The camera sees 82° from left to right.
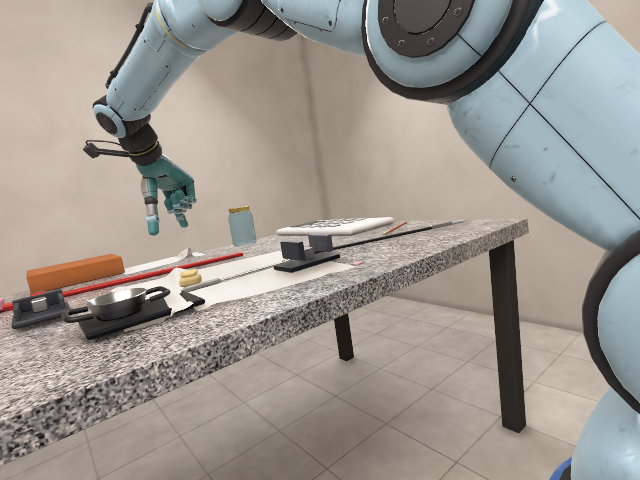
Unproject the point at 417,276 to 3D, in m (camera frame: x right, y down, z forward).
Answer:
(0.224, 0.084, 0.841)

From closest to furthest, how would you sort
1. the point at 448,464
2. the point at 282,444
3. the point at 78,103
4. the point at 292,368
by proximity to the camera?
the point at 448,464 < the point at 282,444 < the point at 292,368 < the point at 78,103

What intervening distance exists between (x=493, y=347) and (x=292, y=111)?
232.1 centimetres

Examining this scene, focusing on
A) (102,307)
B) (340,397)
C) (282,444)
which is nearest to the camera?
(102,307)

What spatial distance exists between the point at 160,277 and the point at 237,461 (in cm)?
75.7

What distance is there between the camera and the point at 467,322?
223.2 cm

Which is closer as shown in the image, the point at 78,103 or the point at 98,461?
the point at 98,461

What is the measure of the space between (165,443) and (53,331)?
41.10 inches

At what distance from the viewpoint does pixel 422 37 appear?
22.9 cm

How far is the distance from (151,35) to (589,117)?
52.8cm

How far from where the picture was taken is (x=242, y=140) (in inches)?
110.62

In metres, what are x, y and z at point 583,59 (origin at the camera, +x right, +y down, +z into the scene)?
(0.142, -0.097, 0.197)

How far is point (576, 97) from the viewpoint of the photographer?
0.200 m

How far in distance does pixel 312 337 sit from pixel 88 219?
1541 mm

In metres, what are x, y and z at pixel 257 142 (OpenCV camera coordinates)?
(-0.493, -0.769, 2.890)

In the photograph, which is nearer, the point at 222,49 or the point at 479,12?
the point at 479,12

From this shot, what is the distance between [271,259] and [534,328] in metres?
1.674

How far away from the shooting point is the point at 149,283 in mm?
1019

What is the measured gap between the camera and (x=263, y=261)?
110.5cm

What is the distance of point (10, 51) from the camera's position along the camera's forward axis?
6.426ft

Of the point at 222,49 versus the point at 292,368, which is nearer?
the point at 292,368

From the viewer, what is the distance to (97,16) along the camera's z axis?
2.201 metres

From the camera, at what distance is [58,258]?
2.111 meters
